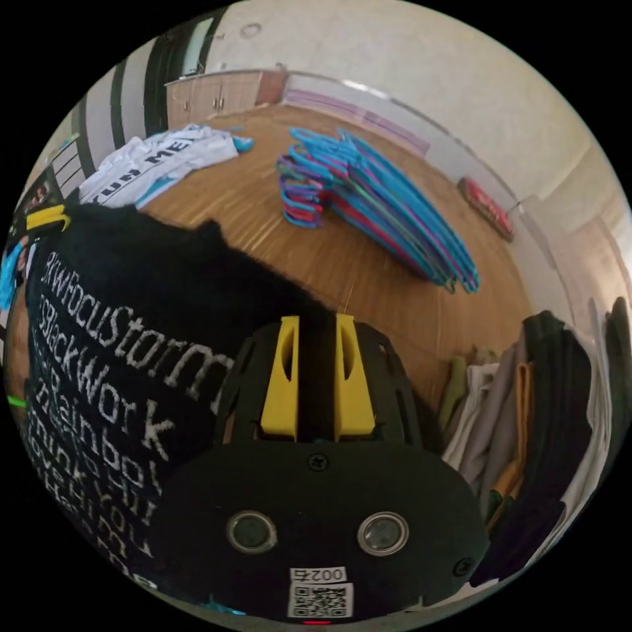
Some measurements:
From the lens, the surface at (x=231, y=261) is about 23 centimetres away.
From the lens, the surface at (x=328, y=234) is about 37 centimetres away.
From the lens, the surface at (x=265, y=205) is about 35 centimetres away.
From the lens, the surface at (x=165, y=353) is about 16 centimetres away.
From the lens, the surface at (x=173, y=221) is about 27 centimetres away.
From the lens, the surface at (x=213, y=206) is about 31 centimetres away.
